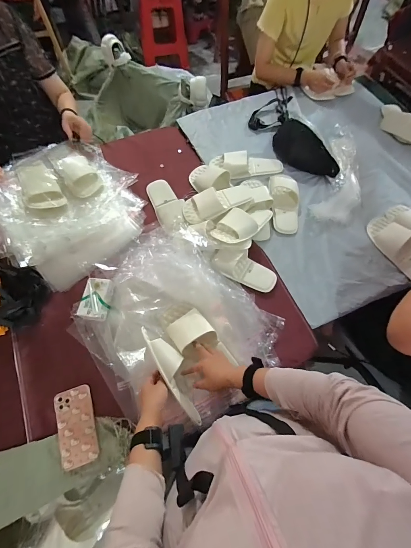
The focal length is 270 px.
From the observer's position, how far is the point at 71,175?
0.832 m

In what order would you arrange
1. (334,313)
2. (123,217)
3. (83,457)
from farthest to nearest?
1. (123,217)
2. (334,313)
3. (83,457)

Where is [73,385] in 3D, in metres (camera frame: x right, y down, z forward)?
(-0.317, 0.269, 0.639)

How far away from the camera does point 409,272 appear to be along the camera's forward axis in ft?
2.575

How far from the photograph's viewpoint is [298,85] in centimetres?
109.0

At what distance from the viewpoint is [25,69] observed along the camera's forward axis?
0.881 m

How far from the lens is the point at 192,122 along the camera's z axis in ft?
3.392

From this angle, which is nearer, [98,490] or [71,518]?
[71,518]

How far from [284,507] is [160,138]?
108.3 cm

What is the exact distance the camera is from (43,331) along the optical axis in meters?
0.682

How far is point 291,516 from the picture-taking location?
215 mm

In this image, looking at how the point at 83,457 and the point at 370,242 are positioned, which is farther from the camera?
the point at 370,242

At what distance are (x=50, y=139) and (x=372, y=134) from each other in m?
1.188

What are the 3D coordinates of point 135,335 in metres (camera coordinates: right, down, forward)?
(-0.177, 0.155, 0.672)

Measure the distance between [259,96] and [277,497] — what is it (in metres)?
1.273

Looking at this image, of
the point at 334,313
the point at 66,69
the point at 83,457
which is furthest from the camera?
the point at 66,69

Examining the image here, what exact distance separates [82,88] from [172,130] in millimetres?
1204

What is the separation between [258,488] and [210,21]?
256.7 centimetres

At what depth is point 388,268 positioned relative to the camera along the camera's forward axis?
80.0cm

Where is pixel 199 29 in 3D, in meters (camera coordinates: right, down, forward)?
(-0.045, -1.776, 1.932)

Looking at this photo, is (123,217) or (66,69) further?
(66,69)

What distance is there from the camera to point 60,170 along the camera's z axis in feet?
2.746

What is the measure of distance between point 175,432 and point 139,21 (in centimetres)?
234.5
